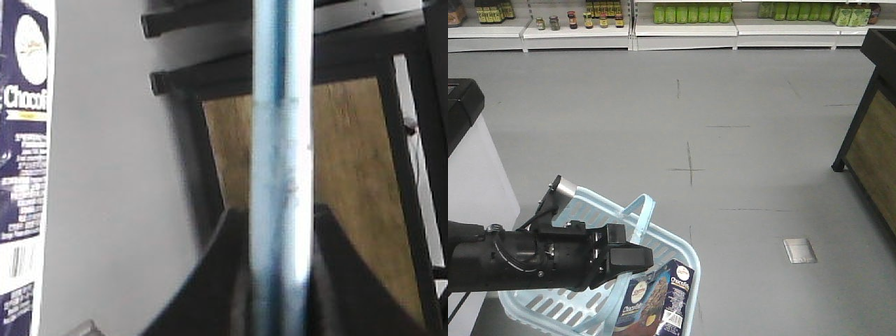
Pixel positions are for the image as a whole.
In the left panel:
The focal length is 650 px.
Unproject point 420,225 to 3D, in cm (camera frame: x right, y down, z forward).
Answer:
(35.4, 10.3, 118.1)

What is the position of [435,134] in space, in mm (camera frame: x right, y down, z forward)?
(365, -56, 1115)

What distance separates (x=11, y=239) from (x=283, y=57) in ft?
0.497

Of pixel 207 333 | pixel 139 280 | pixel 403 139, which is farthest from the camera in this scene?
pixel 139 280

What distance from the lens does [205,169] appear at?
1.544 metres

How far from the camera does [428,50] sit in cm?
109.5

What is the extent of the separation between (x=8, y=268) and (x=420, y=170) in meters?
1.047

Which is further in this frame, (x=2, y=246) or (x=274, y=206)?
(x=2, y=246)

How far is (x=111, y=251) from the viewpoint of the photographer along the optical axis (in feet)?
4.379

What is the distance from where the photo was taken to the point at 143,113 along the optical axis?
1.413 m

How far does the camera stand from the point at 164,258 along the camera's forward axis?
4.741 feet

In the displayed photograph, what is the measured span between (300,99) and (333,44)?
1154 millimetres

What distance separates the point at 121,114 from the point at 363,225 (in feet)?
1.756

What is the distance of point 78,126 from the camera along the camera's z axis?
128.0cm

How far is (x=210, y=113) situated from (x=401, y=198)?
456 mm

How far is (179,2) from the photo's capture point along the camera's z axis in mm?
1460

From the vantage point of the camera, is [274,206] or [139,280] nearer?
[274,206]

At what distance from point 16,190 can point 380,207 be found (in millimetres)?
1079

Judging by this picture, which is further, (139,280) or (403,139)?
(139,280)

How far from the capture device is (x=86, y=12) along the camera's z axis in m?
1.302

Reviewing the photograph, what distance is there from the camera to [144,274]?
55.17 inches

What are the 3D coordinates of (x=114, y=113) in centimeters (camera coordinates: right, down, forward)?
(-22.1, -11.2, 135.2)

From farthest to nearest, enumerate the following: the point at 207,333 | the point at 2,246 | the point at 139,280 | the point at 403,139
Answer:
the point at 139,280
the point at 403,139
the point at 2,246
the point at 207,333
